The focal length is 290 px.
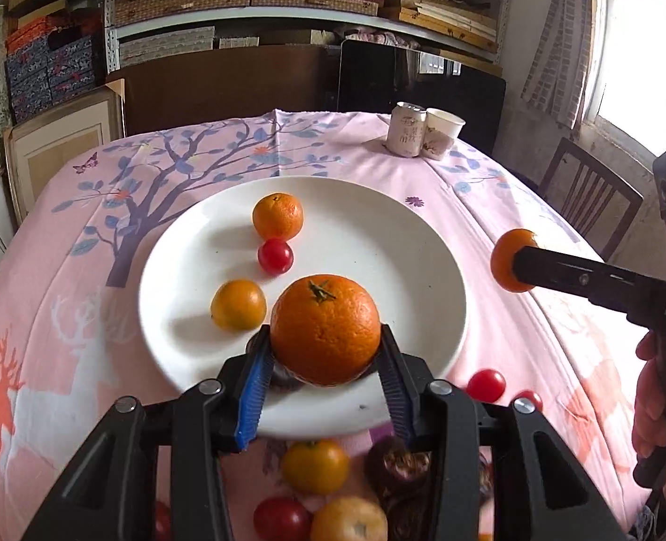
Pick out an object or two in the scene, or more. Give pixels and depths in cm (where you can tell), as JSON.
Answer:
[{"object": "white plate", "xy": [422, 281], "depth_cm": 24.7}, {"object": "large orange", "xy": [324, 328], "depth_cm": 9.9}, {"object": "yellow-orange fruit", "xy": [237, 305], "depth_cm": 17.8}, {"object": "chair", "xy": [586, 197]}, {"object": "small orange", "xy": [277, 215], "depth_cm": 24.3}, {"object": "cherry tomato", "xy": [274, 257], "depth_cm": 22.7}]

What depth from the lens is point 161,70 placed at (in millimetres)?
757

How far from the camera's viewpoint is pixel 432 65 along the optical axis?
3.275 ft

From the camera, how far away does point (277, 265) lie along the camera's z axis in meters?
0.228

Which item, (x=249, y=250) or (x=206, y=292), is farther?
(x=249, y=250)

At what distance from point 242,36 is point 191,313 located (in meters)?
1.199

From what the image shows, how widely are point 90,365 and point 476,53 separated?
1816 mm

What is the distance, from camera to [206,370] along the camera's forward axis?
166 mm

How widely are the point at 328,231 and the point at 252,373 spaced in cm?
21.4

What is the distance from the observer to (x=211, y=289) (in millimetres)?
224

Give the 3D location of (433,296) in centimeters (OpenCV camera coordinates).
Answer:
(8.4, 2.2, 23.3)

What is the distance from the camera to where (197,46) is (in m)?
0.779

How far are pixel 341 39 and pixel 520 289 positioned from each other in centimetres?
136.5

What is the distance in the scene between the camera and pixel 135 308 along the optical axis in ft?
0.666

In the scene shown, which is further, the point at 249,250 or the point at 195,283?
the point at 249,250

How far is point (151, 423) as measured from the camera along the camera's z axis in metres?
0.062

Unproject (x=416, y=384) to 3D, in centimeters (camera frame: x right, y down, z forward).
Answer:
(2.7, 3.6, 8.4)

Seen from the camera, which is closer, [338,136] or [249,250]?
[249,250]
